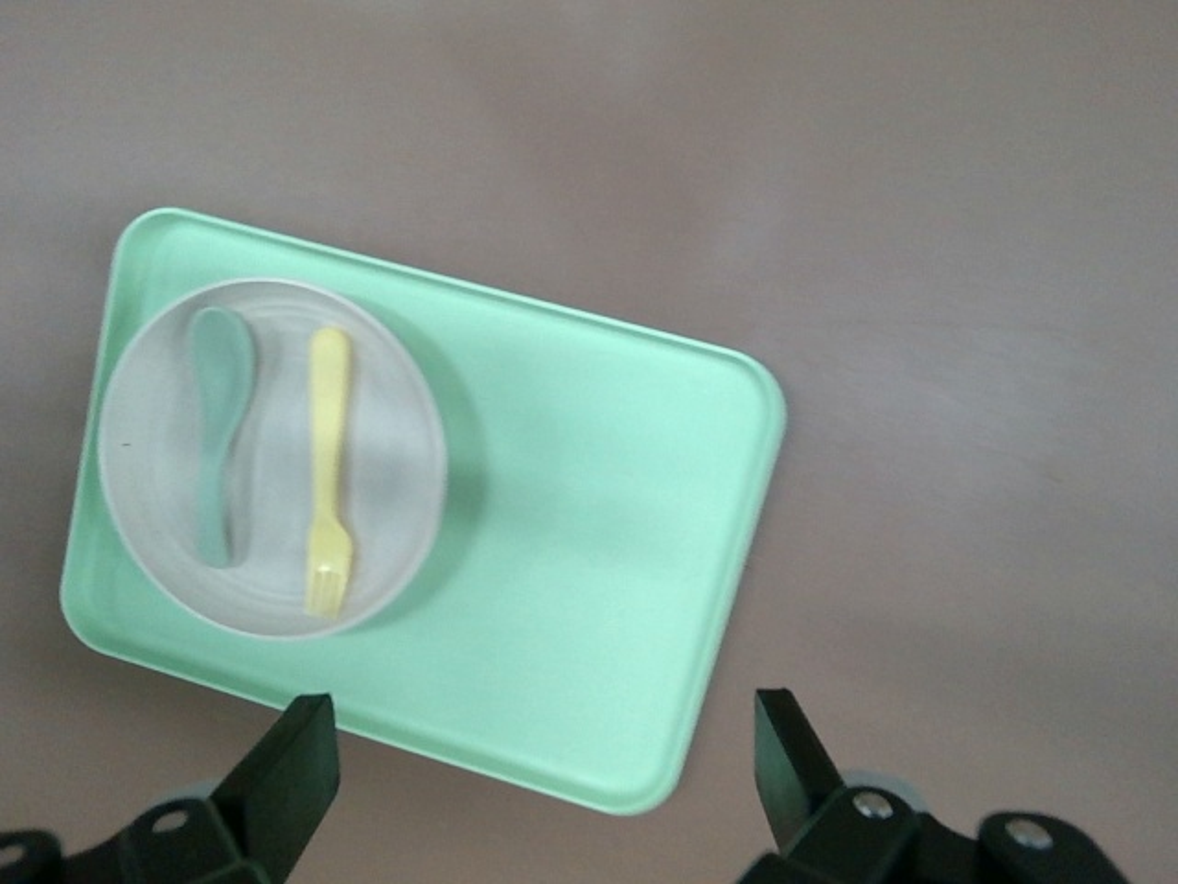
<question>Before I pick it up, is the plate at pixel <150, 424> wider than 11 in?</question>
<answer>nope</answer>
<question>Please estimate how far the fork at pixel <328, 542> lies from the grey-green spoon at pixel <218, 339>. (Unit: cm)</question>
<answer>12.4 cm</answer>
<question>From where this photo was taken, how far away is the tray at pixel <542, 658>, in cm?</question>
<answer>40.1 cm</answer>
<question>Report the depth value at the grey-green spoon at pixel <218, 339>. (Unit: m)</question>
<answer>0.379 m</answer>
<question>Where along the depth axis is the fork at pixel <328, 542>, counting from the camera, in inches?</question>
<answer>15.7 in</answer>
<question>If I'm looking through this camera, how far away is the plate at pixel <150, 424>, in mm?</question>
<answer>398 mm</answer>
